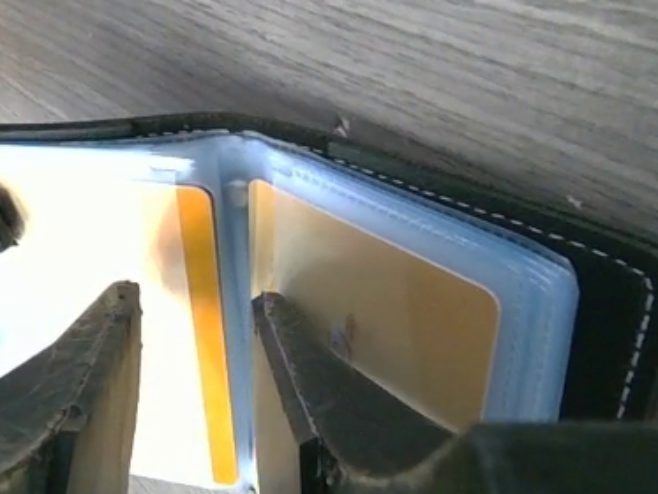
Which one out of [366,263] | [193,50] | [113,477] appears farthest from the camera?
[193,50]

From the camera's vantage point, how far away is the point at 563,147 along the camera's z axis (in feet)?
0.368

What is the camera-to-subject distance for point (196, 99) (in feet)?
0.566

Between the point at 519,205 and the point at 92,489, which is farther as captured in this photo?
the point at 519,205

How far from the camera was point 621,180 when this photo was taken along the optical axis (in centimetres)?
10.8

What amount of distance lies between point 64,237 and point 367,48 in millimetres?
70

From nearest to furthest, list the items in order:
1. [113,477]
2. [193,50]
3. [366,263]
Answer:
[113,477] → [366,263] → [193,50]

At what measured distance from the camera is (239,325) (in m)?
0.152

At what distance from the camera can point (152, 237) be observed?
0.143 metres

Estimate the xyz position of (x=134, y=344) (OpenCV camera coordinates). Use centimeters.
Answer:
(-3.4, 1.7, 12.9)

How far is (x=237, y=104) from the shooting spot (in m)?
0.162

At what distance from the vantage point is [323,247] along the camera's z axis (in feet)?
0.434

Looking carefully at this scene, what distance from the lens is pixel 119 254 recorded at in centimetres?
14.6

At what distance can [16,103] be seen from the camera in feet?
0.824

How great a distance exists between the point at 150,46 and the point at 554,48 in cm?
10.5

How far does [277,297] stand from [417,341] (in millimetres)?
25

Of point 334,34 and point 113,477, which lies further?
point 334,34

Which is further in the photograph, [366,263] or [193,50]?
[193,50]

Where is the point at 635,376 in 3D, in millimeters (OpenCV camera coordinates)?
(40, 17, 108)

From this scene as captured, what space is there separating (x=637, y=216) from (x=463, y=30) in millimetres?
36

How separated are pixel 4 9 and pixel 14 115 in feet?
0.122

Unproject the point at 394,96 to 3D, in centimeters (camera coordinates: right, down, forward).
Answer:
(1.1, -2.6, 13.1)
